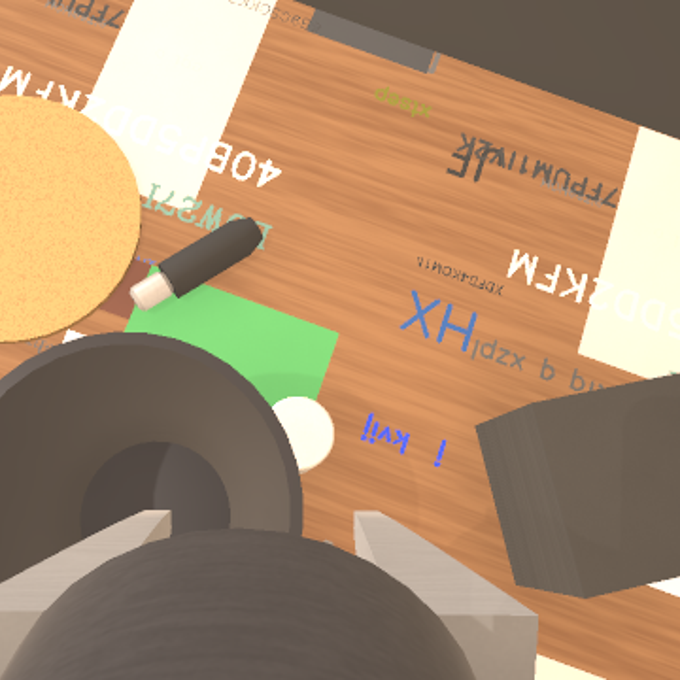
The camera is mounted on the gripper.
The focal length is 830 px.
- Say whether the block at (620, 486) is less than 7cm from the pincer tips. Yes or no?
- No.
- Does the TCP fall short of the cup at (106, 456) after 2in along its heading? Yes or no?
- Yes.
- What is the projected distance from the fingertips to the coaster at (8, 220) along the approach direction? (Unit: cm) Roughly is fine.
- 15cm.
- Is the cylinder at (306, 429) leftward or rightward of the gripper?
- Right.
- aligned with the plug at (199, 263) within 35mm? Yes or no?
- No.
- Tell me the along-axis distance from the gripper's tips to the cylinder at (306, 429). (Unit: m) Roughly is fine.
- 0.10m.
